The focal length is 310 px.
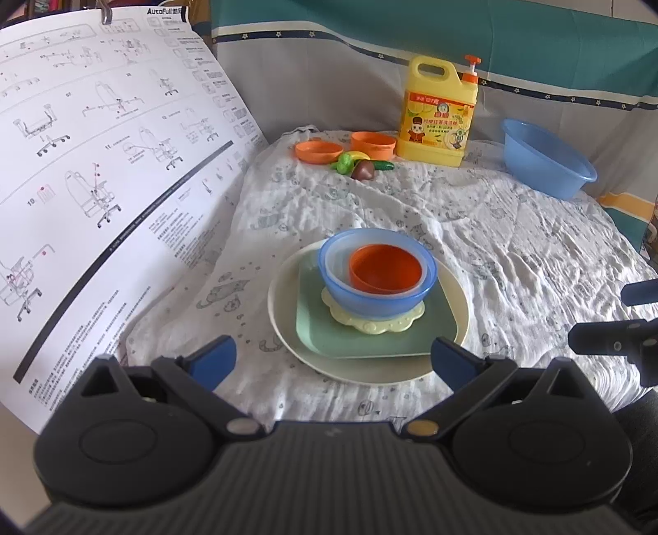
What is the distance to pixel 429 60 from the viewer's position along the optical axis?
485mm

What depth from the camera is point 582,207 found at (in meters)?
0.540

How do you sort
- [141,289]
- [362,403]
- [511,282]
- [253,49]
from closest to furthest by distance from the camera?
[362,403]
[141,289]
[511,282]
[253,49]

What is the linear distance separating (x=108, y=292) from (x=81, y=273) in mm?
37

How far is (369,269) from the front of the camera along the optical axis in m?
0.285

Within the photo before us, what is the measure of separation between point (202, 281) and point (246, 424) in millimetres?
313

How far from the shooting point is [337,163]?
0.529m

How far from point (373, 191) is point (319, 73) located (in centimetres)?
41.5

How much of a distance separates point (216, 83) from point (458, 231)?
615 millimetres

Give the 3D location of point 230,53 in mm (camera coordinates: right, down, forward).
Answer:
(-264, -552, 630)

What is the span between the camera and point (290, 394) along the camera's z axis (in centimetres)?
21.2

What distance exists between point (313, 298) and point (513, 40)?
754 mm

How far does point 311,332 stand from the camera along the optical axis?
0.845 ft

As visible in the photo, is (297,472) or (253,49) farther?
(253,49)

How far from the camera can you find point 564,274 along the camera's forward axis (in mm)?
353

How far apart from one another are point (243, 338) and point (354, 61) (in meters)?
0.678

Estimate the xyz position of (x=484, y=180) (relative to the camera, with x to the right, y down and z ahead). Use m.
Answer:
(0.311, -0.169, 0.551)

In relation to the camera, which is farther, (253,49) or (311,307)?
(253,49)

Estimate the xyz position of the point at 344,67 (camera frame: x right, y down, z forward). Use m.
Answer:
(0.030, -0.478, 0.635)

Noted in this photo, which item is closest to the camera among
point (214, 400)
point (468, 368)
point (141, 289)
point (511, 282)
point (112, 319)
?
point (214, 400)

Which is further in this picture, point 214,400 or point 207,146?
point 207,146

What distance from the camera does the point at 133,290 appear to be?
285 mm

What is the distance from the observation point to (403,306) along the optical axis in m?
0.238
